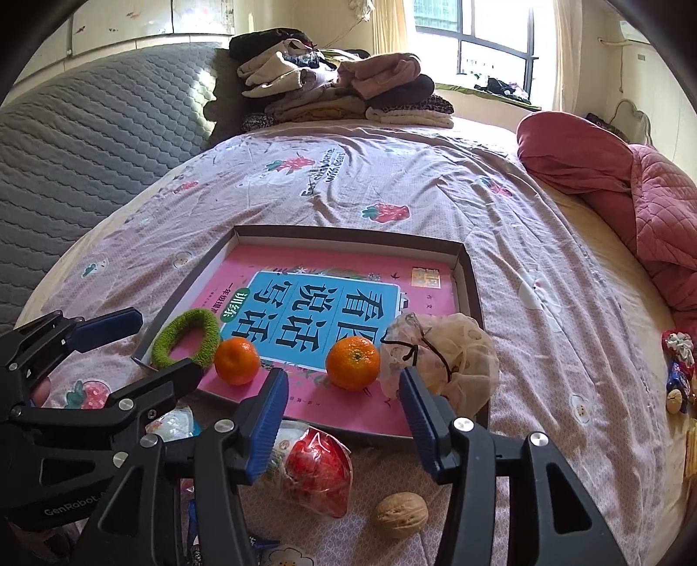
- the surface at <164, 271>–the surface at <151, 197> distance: 41.0 cm
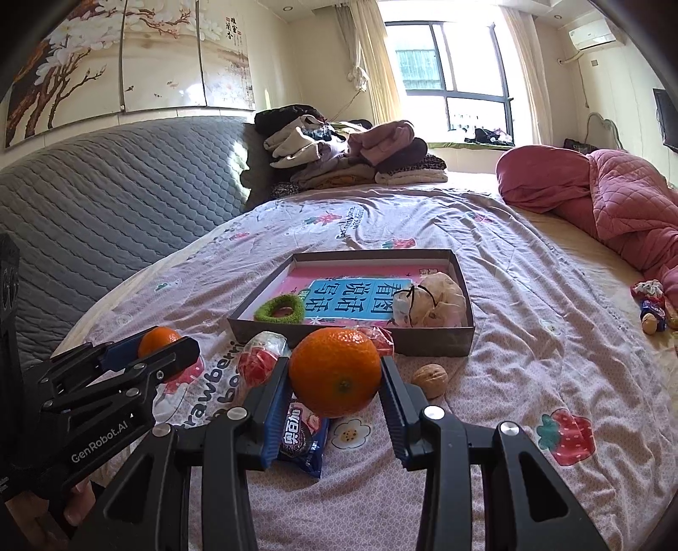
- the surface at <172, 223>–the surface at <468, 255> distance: 95.9 cm
